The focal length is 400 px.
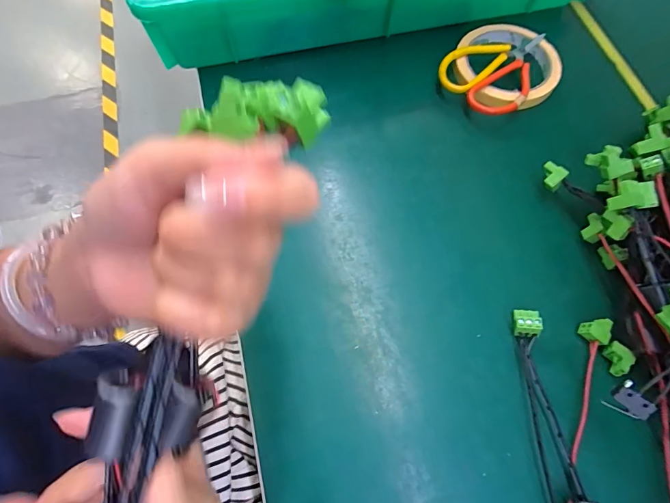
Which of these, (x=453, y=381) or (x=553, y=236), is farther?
(x=553, y=236)

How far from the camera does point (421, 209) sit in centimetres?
32.6

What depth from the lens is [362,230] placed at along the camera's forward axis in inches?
12.40

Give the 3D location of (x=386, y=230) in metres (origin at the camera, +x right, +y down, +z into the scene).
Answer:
(0.041, -0.016, 0.317)

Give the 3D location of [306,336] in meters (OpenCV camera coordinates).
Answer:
(-0.020, 0.060, 0.278)

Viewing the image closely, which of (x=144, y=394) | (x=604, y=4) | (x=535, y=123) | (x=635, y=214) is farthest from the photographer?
(x=604, y=4)

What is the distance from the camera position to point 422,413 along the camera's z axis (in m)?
0.260

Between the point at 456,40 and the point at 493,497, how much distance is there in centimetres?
38.6

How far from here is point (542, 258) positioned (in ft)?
1.004

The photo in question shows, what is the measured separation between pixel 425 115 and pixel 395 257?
14.6 cm

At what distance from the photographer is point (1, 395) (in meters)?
0.211

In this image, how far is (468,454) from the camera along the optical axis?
25.0 centimetres

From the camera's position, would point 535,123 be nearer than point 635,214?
No

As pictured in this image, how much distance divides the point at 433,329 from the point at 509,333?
0.174 feet

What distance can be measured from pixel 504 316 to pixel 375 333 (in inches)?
3.68

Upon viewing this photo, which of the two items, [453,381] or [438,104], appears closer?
[453,381]

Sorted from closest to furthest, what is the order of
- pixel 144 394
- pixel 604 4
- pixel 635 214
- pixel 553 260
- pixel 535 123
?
pixel 144 394 < pixel 635 214 < pixel 553 260 < pixel 535 123 < pixel 604 4

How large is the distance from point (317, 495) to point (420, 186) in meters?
0.238

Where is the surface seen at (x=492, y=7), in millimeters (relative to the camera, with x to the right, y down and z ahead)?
(156, -242, 394)

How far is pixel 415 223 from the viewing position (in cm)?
32.0

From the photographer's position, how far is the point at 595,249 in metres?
0.306

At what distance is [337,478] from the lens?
0.247 m

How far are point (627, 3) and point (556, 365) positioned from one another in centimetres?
102.5
